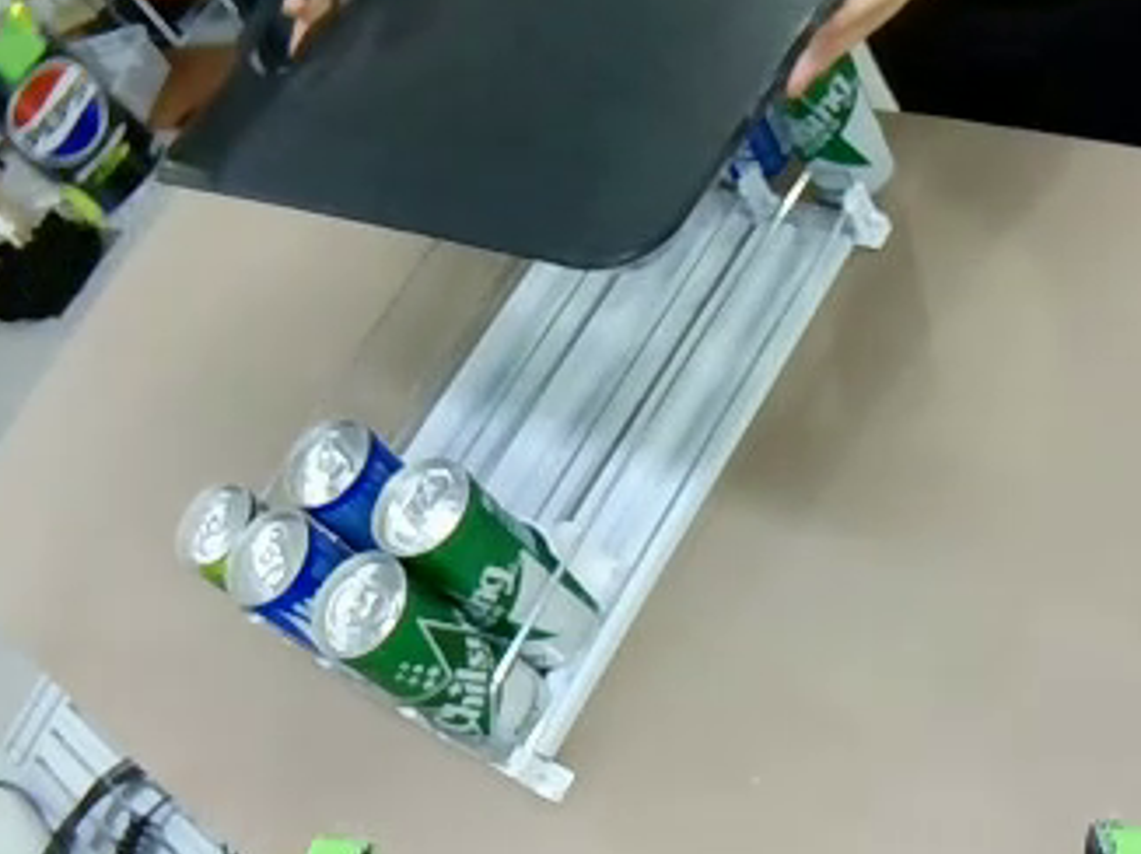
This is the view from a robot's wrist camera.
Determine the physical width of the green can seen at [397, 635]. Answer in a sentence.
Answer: It's about 0.047m across.
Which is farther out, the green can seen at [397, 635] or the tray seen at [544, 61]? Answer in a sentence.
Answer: The farther one is the tray.
